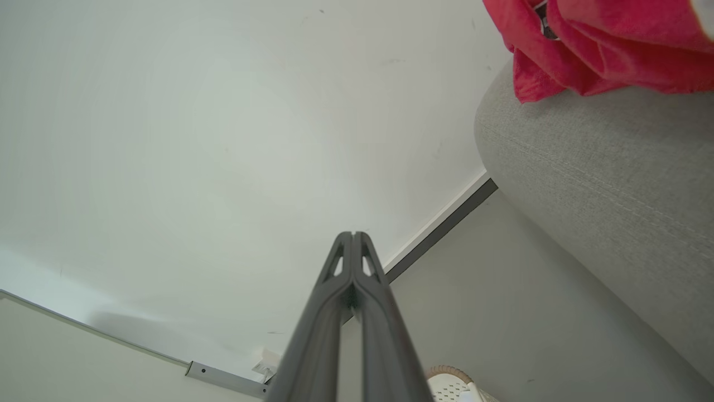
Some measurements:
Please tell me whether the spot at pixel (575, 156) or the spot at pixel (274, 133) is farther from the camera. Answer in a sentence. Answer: Out of the spot at pixel (575, 156) and the spot at pixel (274, 133), the one further from the camera is the spot at pixel (274, 133).
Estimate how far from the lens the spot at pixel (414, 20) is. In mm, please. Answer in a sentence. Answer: The spot at pixel (414, 20) sits 519 mm from the camera.
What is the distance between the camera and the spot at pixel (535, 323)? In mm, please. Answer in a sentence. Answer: The camera sees the spot at pixel (535, 323) at a depth of 485 mm.
